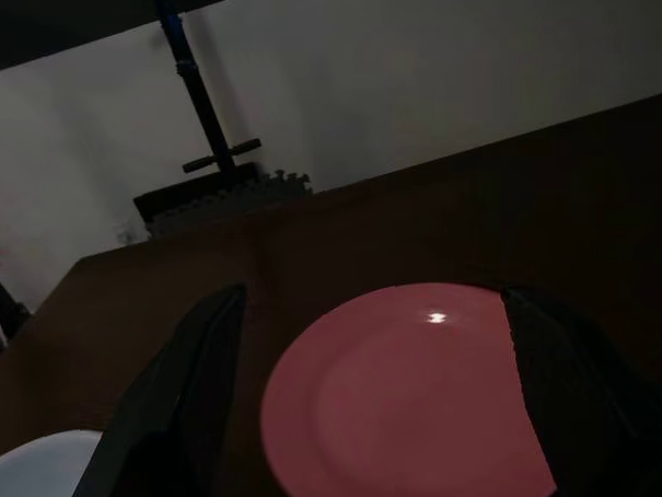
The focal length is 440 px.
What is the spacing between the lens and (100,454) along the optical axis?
65 mm

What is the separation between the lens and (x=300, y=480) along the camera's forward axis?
25.0 cm

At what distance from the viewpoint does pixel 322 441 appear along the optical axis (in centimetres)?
27.9

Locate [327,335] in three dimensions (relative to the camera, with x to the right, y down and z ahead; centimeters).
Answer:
(-0.2, 6.7, 34.6)

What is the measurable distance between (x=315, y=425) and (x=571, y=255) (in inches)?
10.23

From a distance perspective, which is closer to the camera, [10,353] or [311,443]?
[311,443]

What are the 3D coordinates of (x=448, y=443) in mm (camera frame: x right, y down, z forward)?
(69, 115, 266)

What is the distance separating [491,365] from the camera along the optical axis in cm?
30.5

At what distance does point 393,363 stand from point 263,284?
7.66 inches

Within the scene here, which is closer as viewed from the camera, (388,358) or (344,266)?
(388,358)

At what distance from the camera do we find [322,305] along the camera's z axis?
0.416 m

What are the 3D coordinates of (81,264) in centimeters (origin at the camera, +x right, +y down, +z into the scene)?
(-35.2, 2.2, 62.3)

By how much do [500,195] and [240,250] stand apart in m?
0.315

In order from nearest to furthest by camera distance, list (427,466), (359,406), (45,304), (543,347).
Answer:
(543,347) < (427,466) < (359,406) < (45,304)

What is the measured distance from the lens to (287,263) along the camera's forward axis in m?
0.500

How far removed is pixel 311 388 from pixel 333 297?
122 millimetres

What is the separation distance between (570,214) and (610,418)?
1.374 ft

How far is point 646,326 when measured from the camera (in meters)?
0.300

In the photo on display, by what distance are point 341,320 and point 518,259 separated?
0.170 meters

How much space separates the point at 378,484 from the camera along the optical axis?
0.830ft

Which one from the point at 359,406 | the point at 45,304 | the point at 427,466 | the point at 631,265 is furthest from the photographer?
the point at 45,304

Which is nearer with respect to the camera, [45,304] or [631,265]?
[631,265]

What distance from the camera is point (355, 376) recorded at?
1.058ft
